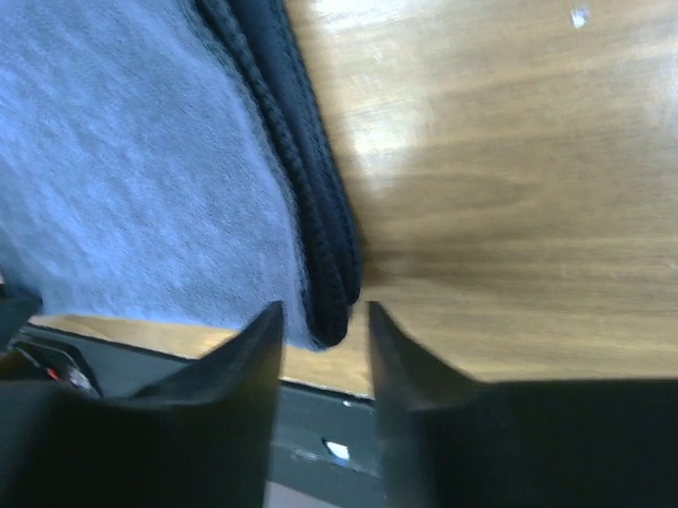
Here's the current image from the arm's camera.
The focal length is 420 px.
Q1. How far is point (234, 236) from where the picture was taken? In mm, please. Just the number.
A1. 177

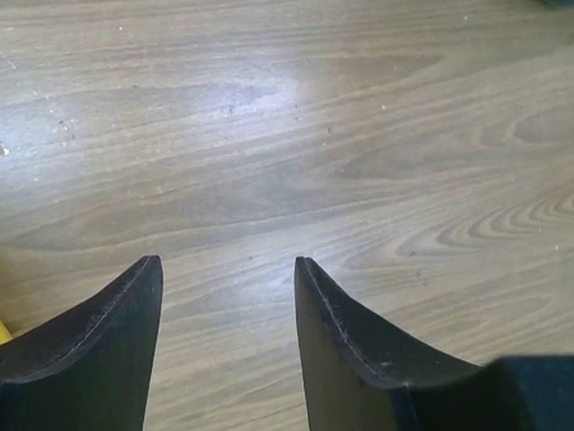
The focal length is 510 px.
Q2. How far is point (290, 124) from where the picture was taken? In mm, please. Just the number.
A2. 343

